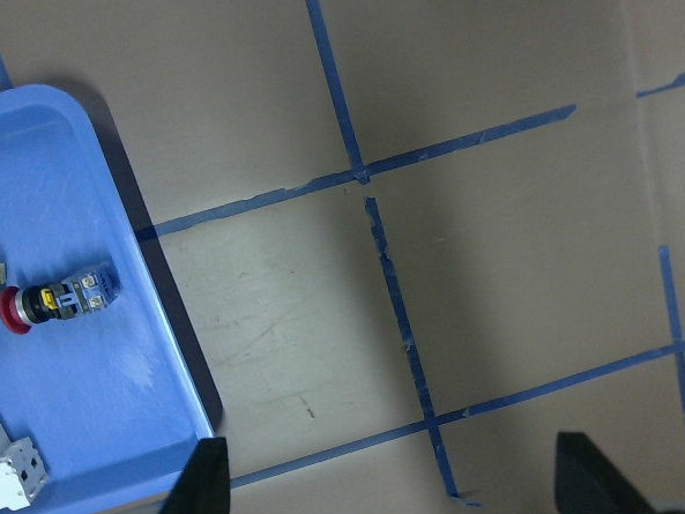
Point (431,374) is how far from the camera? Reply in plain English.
Point (431,374) sits about 48.1 centimetres away.
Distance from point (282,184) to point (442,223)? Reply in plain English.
My estimate is 13.8 centimetres.
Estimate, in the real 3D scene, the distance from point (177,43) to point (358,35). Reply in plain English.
About 13.7 centimetres.
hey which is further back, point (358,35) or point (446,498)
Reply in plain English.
Point (446,498) sits farther back.
